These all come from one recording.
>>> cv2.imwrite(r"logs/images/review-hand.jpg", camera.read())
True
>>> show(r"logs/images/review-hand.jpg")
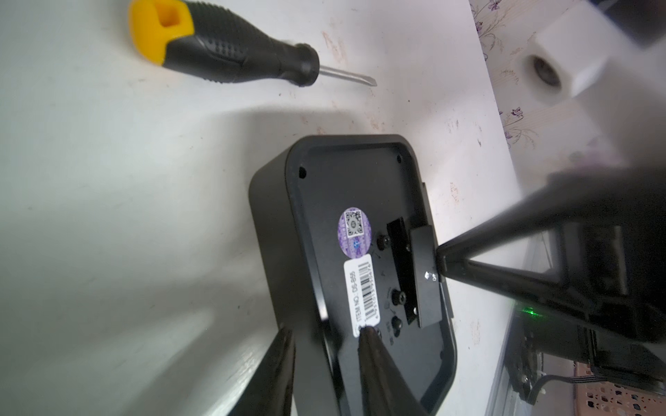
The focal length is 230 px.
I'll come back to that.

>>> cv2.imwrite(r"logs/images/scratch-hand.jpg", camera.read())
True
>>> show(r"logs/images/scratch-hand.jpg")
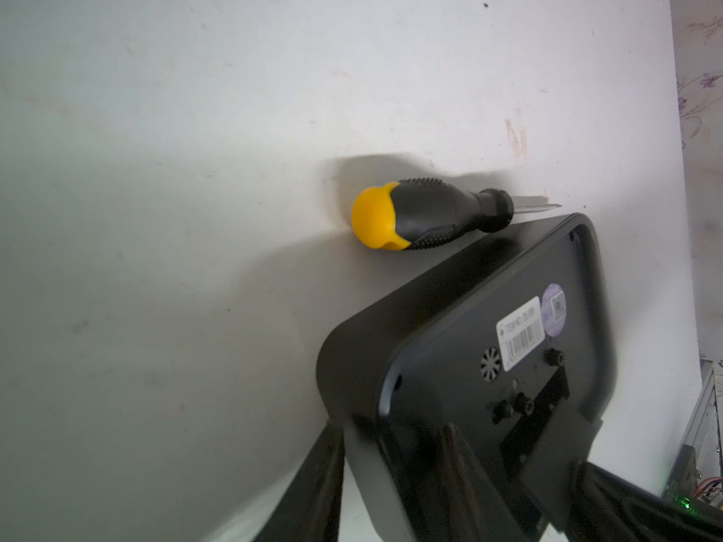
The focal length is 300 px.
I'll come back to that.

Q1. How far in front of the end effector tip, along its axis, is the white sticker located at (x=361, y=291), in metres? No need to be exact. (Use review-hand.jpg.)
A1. 0.02

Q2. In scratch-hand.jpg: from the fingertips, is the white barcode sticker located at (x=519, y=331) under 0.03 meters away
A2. No

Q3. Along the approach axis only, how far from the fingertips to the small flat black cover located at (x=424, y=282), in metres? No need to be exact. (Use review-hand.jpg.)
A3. 0.04

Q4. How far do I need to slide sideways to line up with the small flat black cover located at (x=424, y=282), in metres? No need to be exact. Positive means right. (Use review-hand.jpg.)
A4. +0.05

